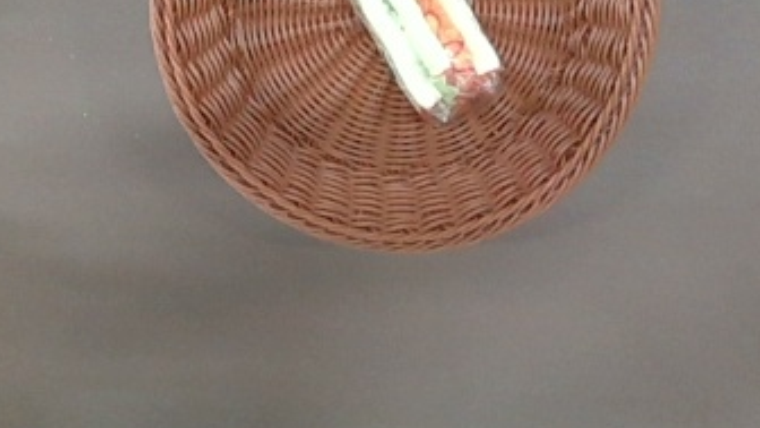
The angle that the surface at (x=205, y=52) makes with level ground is 60°.
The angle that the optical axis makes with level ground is 71°.
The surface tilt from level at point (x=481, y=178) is 52°.
